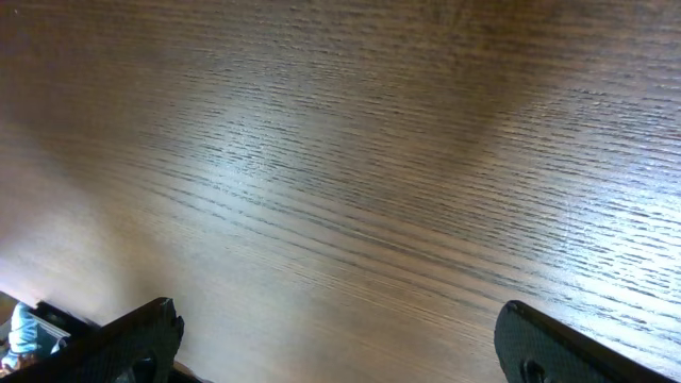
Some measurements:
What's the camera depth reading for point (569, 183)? 10.2 centimeters
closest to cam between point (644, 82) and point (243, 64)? point (644, 82)
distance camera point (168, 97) 15.1 centimeters
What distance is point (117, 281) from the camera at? 32.5 centimeters
